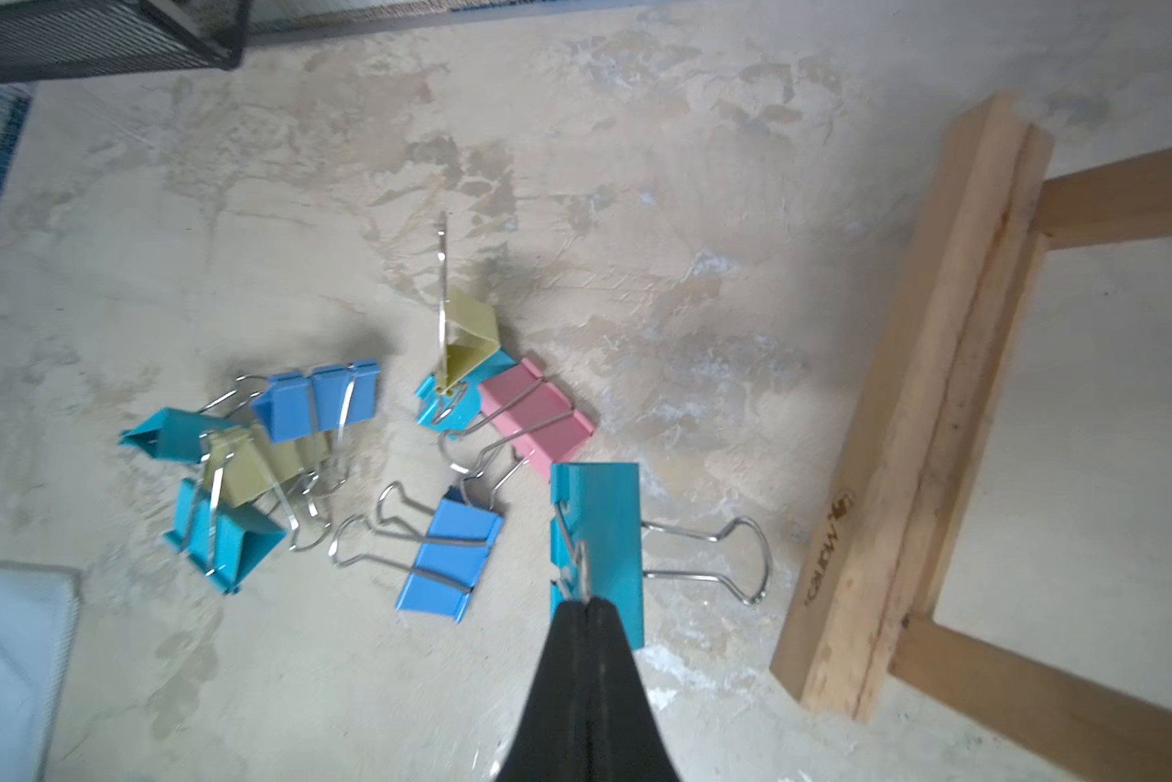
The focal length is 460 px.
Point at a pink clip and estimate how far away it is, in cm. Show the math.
Pixel: (554, 441)
Edges: (509, 437), (558, 388)
Span in pixels = √((558 − 509)² + (437 − 388)²) = 69 px
Actual span ≈ 3.4 cm
Distance = focal length × actual span / span in pixels = 460 × 3.4 / 69 = 22.7 cm
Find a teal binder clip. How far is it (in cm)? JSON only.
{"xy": [170, 433], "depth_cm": 23.1}
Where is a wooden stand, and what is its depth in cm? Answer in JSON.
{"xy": [861, 631], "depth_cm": 14.1}
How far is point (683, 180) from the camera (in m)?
0.238
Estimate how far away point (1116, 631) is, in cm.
16.6
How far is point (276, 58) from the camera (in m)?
0.332
